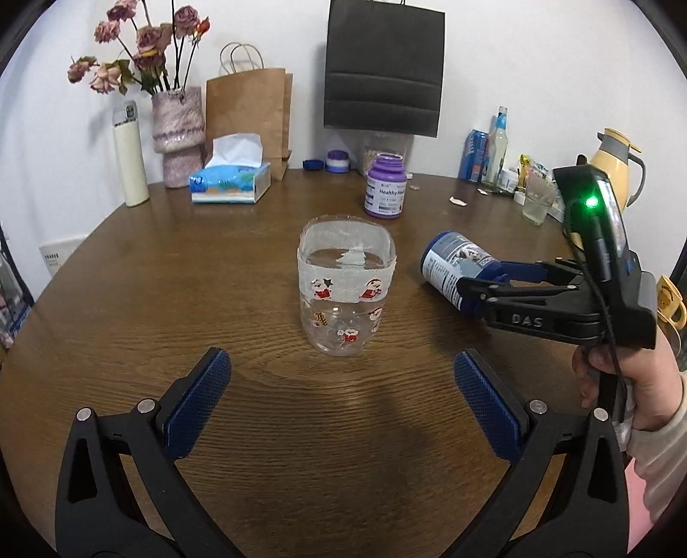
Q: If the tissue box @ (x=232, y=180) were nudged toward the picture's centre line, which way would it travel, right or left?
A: Right.
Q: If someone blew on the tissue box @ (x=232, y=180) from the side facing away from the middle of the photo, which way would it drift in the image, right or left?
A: Right.
